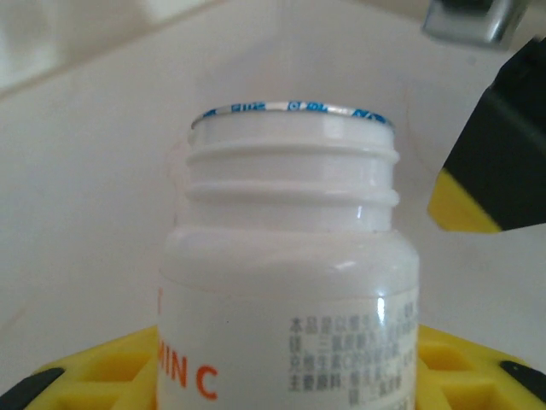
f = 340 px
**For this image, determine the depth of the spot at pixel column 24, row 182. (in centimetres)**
Around 32.7 centimetres

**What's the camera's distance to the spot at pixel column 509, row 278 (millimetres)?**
Around 267 millimetres

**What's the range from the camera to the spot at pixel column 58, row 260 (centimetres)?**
Around 27.5 centimetres

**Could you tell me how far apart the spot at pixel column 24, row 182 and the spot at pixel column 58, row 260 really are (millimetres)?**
Around 109 millimetres

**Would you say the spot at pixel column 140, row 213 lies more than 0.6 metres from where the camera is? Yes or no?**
No

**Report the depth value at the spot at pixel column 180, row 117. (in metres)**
Around 0.390 metres

